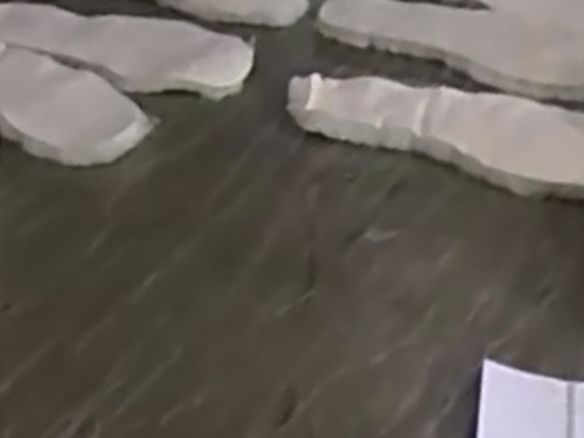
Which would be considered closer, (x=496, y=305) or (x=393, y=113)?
(x=496, y=305)

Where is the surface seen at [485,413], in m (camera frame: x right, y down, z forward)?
(0.110, 0.111, 0.583)

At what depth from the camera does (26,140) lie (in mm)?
764

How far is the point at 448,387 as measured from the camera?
1.990ft

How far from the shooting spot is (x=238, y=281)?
26.68 inches

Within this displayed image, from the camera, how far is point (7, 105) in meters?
0.82

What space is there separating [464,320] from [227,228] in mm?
182

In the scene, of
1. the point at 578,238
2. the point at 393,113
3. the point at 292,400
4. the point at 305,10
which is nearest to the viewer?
the point at 292,400

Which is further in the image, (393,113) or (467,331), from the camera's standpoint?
(393,113)

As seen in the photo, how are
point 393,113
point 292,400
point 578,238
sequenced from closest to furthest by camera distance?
point 292,400
point 578,238
point 393,113

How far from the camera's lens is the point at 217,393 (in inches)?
23.60

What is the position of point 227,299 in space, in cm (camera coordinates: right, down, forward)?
(-4.3, 5.3, 66.4)

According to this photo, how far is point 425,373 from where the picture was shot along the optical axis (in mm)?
616

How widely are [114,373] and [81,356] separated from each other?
1.03 inches

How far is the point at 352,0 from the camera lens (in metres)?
0.96

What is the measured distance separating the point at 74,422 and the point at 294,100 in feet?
1.10

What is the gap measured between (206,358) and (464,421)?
0.16m

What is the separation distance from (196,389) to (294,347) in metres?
0.07

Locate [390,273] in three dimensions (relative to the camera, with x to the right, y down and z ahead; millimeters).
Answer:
(67, 37, 688)

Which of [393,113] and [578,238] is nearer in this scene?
[578,238]

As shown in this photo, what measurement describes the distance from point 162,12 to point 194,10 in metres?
0.03

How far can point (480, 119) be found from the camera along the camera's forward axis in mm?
796

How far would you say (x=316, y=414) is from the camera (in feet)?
1.94
